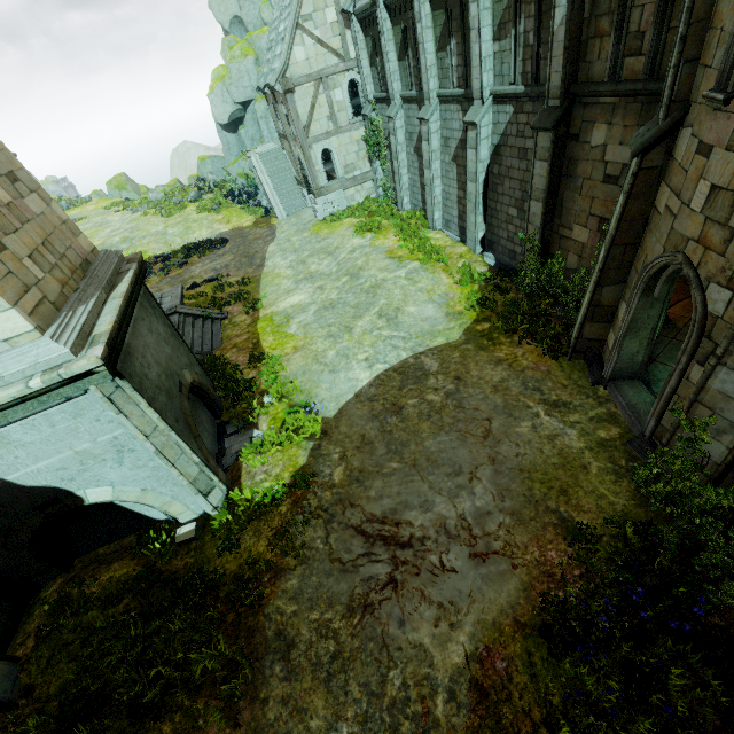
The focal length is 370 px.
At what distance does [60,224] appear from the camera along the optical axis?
26.0 feet

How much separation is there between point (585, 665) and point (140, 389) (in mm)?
9030

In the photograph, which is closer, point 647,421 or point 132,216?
point 647,421

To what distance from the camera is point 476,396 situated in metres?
10.2

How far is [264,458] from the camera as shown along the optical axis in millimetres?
9680

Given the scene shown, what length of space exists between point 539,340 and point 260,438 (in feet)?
29.4

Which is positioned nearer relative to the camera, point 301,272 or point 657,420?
point 657,420

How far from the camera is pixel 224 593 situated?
24.4ft

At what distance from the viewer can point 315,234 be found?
902 inches

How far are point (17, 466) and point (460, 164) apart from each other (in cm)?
1708

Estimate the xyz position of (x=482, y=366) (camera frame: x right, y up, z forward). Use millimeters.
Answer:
(3469, 17, 11047)

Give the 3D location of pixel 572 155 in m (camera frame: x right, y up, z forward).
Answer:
(5.88, 6.04, 10.48)

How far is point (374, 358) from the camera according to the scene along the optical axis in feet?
39.5

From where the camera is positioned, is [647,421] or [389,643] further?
[647,421]

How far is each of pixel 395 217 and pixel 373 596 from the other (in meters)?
18.5

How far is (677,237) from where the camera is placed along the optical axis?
6465 mm

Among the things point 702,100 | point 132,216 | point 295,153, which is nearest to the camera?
point 702,100

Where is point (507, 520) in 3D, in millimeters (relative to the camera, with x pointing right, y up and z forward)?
(2901, -3161, 7578)

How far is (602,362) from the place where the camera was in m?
9.80

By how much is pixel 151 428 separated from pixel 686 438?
967 centimetres

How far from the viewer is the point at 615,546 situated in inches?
253

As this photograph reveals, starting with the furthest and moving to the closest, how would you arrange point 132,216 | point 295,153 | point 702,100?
point 132,216, point 295,153, point 702,100

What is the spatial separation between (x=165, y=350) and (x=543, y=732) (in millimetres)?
10374
